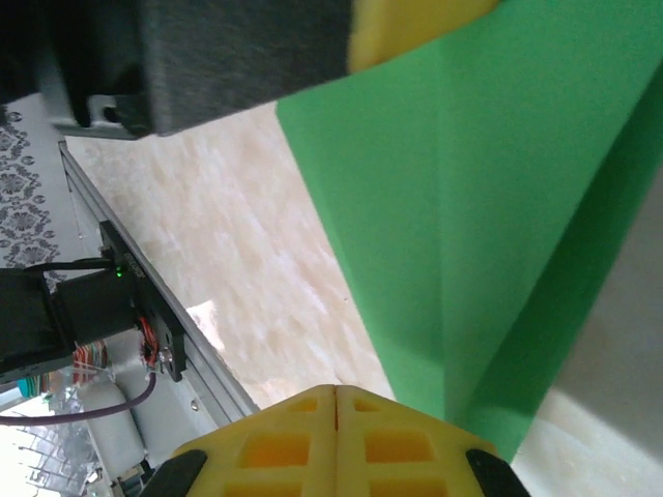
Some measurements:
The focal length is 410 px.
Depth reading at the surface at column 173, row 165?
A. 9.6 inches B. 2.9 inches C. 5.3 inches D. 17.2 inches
A.
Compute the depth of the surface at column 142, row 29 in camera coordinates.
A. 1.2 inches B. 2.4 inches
B.
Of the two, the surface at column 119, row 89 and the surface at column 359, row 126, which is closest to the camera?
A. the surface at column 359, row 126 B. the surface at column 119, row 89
B.
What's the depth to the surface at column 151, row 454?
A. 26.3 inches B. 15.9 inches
A.
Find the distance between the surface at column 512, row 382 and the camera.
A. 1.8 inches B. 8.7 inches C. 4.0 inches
C.
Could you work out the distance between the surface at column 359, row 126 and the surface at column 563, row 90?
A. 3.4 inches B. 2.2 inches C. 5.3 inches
B.
